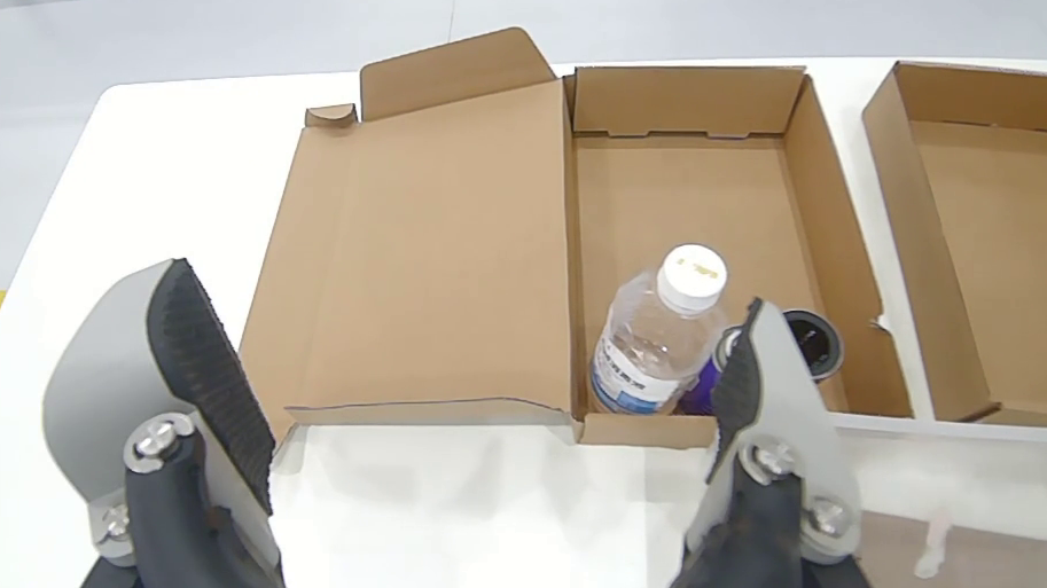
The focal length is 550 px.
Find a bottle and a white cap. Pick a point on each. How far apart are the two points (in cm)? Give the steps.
Bottle: pixel (663, 327), depth ≈ 28.8 cm
White cap: pixel (694, 272), depth ≈ 26.3 cm
Gap across the image ≈ 2.9 cm
Depth gap = 28.8 - 26.3 = 2.5 cm
Distance = sqrt(gap across the image^2 + depth gap^2) = sqrt(2.9^2 + 2.5^2) = 3.8 cm
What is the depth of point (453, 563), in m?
0.38
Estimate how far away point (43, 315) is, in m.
0.49
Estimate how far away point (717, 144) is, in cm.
52.4
